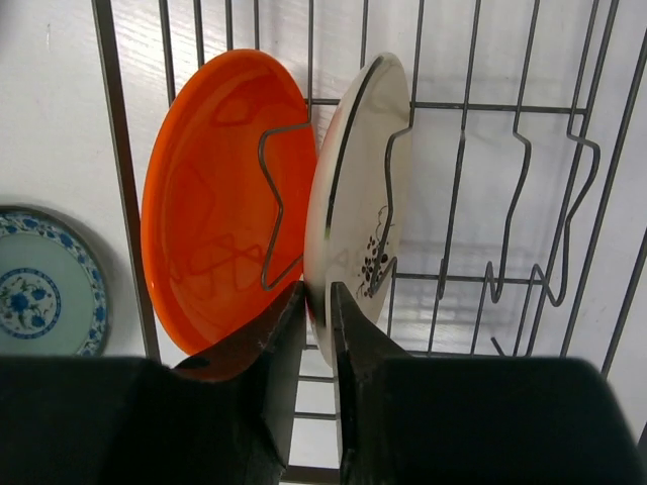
When you look at this picture and think about how far things are from the camera, which would you say is nearer, point <425, 463> or point <505, 94>? Answer in JSON. Answer: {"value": "point <425, 463>"}
Is the gap between the camera and point <336, 334> smaller than 4 cm? Answer in JSON. Answer: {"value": false}
Give me the depth of point <186, 182>. Report lengths in centimeters. Answer in JSON. Answer: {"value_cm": 15.8}
Which one is closer to the lens, point <450, 354> or point <249, 81>, in this image? Answer in JSON. Answer: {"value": "point <249, 81>"}
